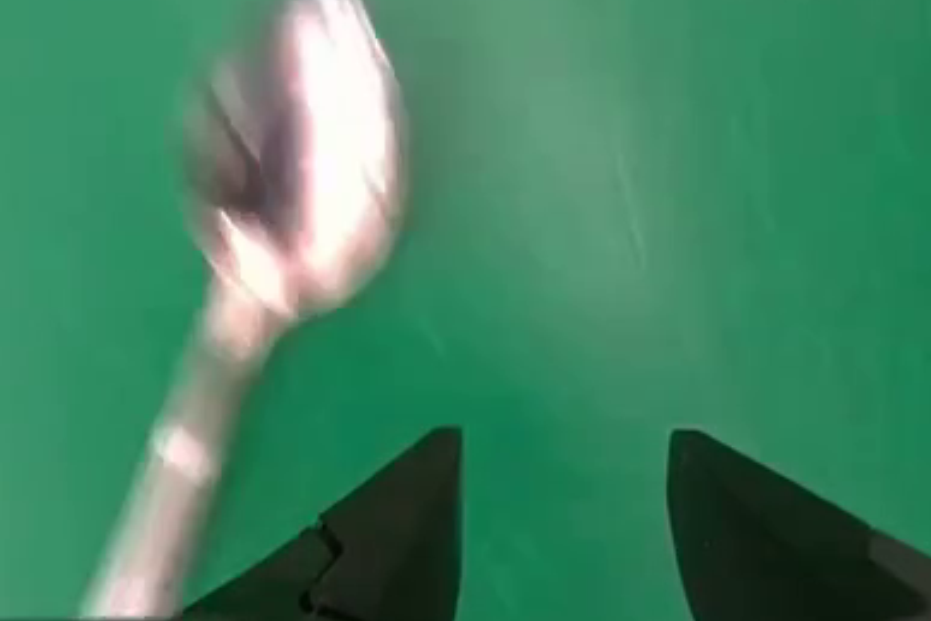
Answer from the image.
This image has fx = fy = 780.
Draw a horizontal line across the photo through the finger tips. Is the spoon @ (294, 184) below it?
No.
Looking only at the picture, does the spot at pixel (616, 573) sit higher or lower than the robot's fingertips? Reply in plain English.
In the picture, the spot at pixel (616, 573) appears lower than the robot's fingertips.
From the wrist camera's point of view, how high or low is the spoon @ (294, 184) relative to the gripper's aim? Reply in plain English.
In the tool frame, the up-or-down offset from the tool line to the spoon @ (294, 184) is 0.021 m up.
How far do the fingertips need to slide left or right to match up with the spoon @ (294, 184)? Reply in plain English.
Seen from the wrist camera, the spoon @ (294, 184) is offset from the fingertips by 0.063 m left.
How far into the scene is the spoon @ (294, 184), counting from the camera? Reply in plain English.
The distance between the lens and the spoon @ (294, 184) is 0.200 m.
